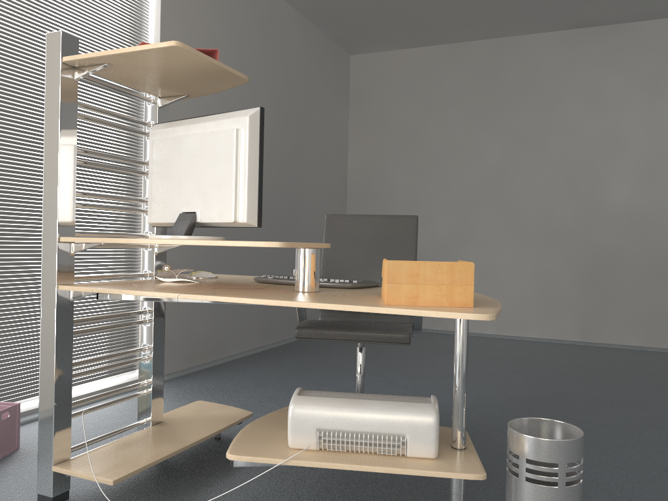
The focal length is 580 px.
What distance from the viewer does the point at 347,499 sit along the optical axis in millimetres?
2014

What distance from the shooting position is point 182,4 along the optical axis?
3.76m

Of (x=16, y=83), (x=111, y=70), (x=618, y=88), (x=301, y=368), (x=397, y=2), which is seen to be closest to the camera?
(x=111, y=70)

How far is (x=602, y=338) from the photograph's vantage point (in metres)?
5.40

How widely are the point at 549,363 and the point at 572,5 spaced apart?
9.98 feet

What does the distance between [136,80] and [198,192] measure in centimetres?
54

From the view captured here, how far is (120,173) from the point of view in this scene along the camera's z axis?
11.1 ft

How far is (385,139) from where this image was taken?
6249mm

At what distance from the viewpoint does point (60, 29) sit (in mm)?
2996

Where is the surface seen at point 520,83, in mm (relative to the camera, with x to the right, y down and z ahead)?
(1838, -1639, 5689)

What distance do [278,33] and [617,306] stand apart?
392cm

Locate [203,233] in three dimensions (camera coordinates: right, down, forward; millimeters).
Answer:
(-911, -116, 4030)

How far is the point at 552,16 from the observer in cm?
522

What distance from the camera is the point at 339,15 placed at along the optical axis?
5314mm

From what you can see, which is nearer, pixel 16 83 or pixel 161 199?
pixel 161 199

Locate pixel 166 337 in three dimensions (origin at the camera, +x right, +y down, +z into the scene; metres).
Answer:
(-1.07, 0.56, 3.70)

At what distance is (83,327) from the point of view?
3176 mm

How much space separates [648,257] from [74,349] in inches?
188

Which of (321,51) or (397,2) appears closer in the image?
(397,2)

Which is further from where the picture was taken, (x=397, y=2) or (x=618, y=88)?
(x=618, y=88)

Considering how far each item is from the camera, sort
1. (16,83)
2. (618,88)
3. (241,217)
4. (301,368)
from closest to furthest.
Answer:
(241,217) < (16,83) < (301,368) < (618,88)

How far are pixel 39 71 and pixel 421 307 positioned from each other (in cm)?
243

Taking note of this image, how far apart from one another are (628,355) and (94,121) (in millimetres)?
4662
